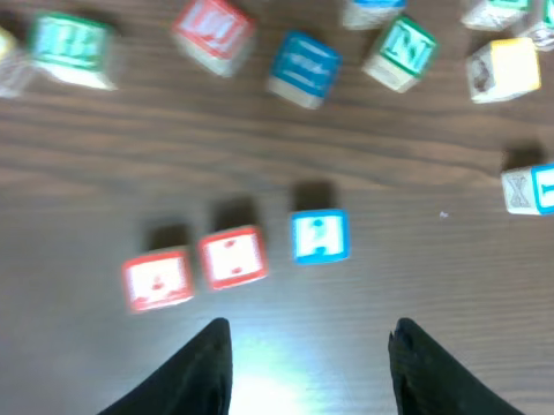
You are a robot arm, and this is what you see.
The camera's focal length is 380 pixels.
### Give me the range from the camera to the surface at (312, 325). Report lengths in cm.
25.2

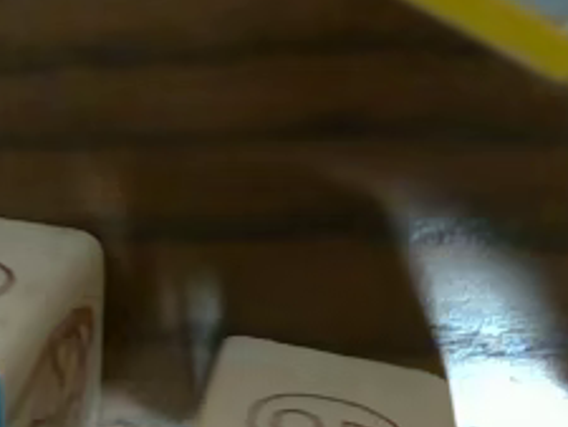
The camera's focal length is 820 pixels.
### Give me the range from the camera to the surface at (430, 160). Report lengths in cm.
9.5

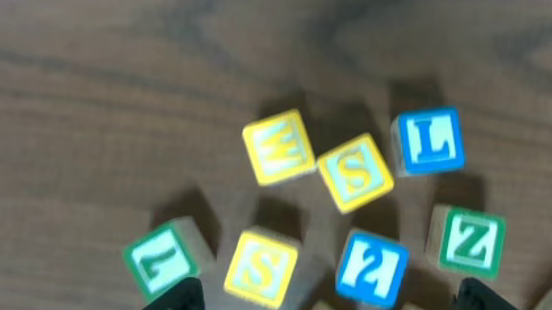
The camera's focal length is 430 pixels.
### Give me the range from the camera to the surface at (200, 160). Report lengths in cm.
25.2

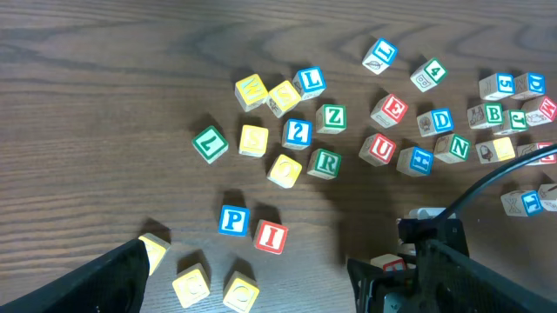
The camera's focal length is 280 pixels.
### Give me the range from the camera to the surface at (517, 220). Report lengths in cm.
41.8

